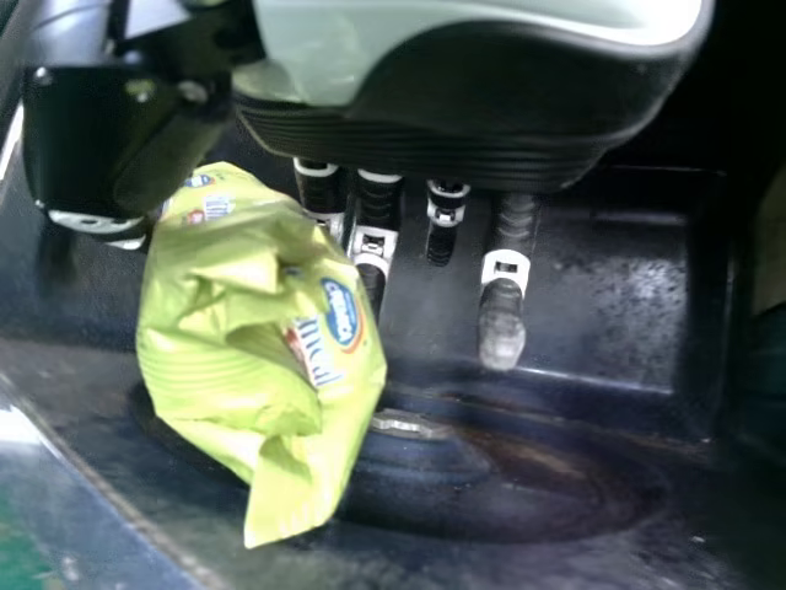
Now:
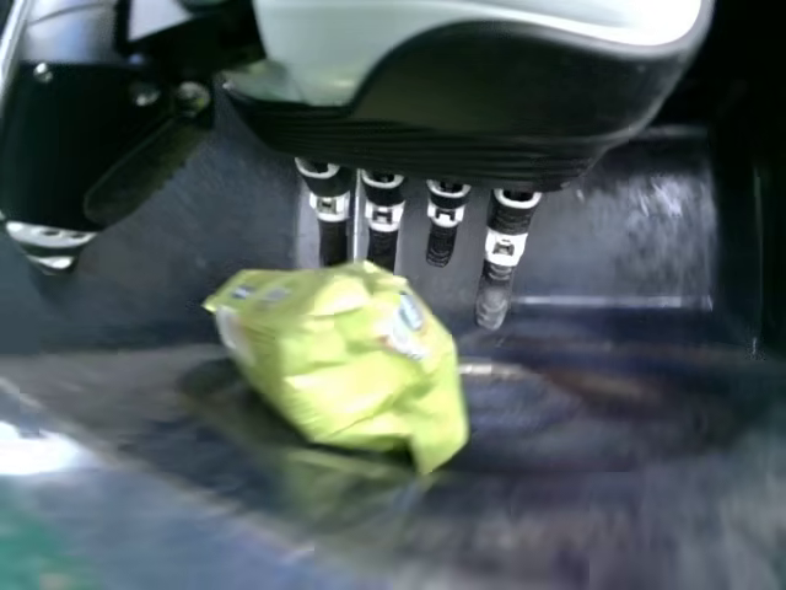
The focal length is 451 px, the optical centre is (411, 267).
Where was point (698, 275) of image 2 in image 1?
[662, 365]
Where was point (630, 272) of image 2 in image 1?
[596, 351]
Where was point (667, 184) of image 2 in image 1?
[643, 270]
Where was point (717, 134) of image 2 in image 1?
[699, 225]
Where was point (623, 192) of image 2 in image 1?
[598, 272]
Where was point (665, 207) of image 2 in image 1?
[637, 291]
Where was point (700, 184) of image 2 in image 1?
[675, 274]
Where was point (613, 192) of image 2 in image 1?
[589, 270]
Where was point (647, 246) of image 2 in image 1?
[615, 327]
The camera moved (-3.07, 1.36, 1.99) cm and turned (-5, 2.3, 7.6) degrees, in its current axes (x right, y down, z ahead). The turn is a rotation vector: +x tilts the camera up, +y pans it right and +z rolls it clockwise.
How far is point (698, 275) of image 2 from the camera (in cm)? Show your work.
In image 1: (662, 365)
Lens distortion: too large to triangulate
Estimated depth ≈ 28.3 cm
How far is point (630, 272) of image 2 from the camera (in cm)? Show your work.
In image 1: (596, 351)
Lens distortion: too large to triangulate
Estimated depth ≈ 31.0 cm
